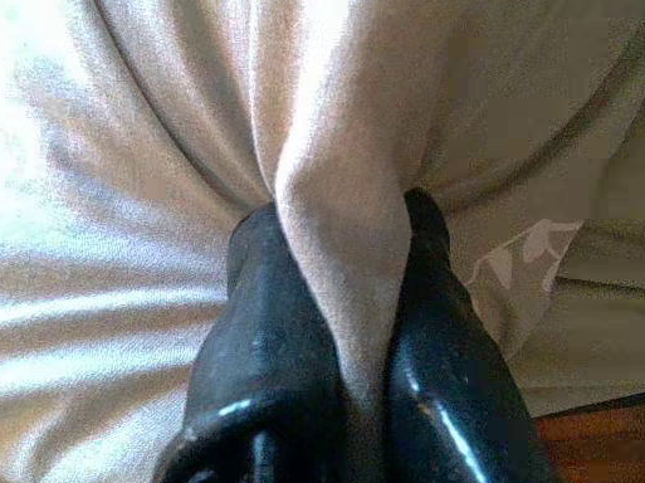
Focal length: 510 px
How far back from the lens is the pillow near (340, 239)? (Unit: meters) 0.058 meters
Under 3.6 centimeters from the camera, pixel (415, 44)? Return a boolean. False
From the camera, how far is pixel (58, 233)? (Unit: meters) 0.098 meters
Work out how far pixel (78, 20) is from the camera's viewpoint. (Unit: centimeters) 8.5 centimeters
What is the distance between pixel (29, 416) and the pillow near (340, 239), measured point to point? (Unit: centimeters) 8.4 centimeters
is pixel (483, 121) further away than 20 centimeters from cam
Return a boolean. False
